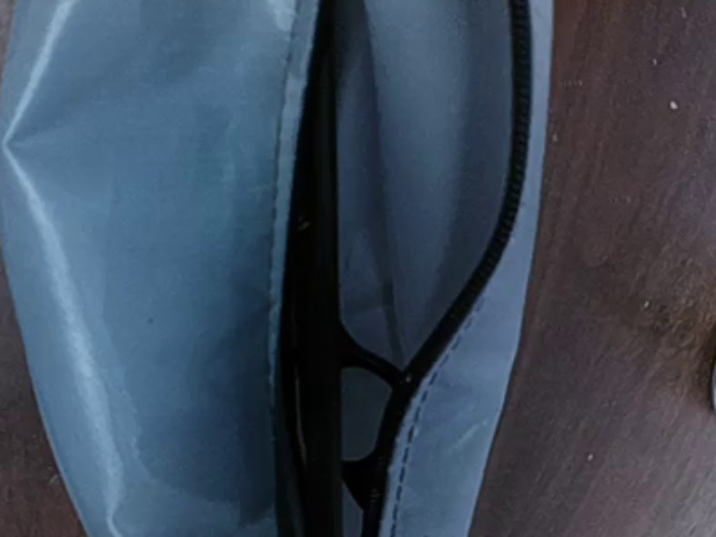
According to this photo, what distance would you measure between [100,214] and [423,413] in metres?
0.059

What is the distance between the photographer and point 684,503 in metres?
0.324

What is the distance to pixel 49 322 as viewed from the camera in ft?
0.274

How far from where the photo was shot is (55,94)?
0.075 m

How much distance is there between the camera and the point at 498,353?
0.102 metres

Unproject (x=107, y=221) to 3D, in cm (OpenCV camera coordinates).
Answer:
(-3.5, -0.7, 8.2)

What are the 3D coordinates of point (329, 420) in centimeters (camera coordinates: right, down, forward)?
(-0.5, 2.5, 9.9)

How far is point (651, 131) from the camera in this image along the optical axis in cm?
22.2

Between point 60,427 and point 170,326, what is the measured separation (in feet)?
0.086

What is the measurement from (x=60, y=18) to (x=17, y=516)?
0.166 meters

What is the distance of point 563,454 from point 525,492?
2.4 centimetres

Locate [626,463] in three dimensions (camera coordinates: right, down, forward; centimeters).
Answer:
(13.7, 9.7, 28.0)

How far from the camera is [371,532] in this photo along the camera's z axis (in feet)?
0.334

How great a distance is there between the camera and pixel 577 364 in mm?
241

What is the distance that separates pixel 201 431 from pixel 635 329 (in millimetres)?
214

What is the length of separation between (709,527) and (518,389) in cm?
25.7

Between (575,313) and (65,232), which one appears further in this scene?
(575,313)

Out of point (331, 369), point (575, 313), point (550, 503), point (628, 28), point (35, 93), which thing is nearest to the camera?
point (35, 93)

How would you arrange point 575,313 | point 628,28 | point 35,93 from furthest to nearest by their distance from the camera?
point 575,313 > point 628,28 > point 35,93

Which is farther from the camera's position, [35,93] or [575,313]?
[575,313]

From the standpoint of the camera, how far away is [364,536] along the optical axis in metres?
0.102

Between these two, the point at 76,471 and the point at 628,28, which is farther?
the point at 628,28

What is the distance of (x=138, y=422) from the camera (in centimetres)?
9.0
